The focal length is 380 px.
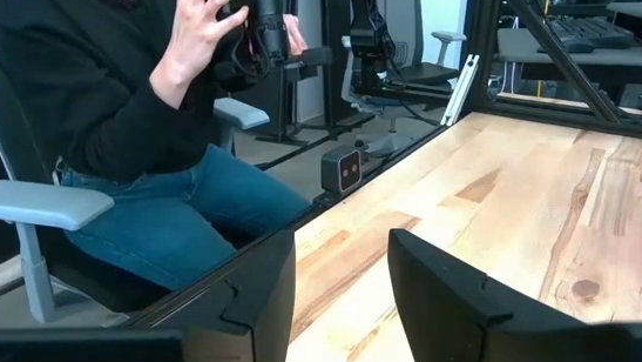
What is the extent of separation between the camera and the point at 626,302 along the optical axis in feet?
1.01

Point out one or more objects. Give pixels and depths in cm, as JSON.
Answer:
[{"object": "person", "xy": [129, 107], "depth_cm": 49.6}]

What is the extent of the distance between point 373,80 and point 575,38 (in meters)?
0.56

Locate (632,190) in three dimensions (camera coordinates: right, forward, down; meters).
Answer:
(0.376, 0.469, 0.012)

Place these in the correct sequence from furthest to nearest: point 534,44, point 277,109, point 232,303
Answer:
point 277,109, point 534,44, point 232,303

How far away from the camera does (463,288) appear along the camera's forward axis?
70mm

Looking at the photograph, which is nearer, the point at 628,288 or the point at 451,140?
the point at 628,288

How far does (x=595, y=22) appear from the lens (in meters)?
1.17

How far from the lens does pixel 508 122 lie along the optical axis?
707 millimetres

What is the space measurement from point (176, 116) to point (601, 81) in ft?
3.29

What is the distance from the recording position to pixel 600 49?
980mm

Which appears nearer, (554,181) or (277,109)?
(554,181)

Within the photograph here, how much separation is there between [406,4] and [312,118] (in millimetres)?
978

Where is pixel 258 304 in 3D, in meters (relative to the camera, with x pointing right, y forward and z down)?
(-0.010, 0.063, 0.021)

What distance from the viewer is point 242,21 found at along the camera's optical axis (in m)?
0.44

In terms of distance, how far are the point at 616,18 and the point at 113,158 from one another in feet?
4.87

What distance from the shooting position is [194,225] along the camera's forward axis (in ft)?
2.01

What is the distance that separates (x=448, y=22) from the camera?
8.140 ft
